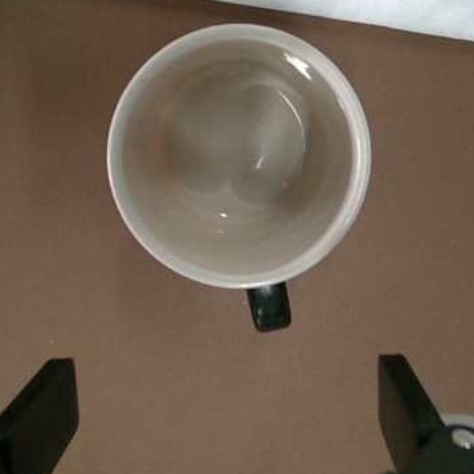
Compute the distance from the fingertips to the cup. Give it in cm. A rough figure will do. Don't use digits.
thirteen centimetres
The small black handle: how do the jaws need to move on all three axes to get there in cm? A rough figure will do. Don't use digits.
one centimetre to the right, zero centimetres up and five centimetres forward
